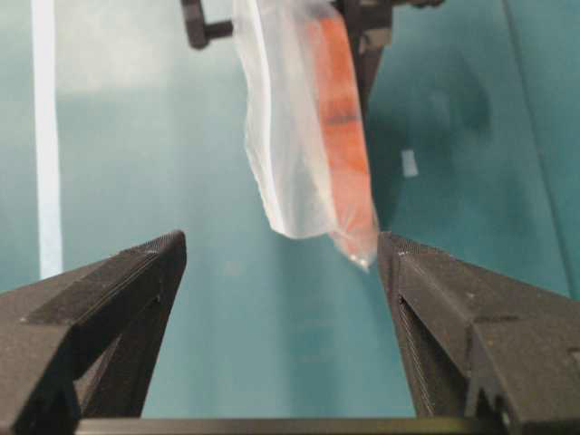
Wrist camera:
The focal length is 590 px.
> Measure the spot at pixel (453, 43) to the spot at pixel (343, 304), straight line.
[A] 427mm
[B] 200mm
[B]
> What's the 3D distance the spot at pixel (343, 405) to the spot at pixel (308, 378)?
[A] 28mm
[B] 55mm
[A]
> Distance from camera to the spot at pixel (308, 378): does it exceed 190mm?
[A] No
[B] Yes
[B]
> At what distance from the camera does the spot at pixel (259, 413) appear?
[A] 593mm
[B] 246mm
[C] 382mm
[C]
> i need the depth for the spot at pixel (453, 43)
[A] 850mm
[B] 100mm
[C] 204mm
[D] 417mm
[D]
